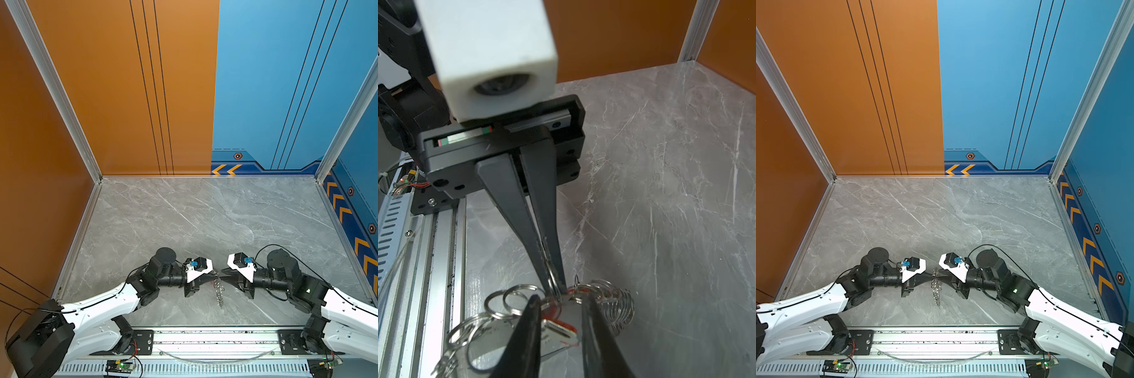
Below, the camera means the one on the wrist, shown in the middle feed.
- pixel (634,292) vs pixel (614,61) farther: Pixel (614,61).
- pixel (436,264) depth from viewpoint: 28 cm.
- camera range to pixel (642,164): 39 cm.
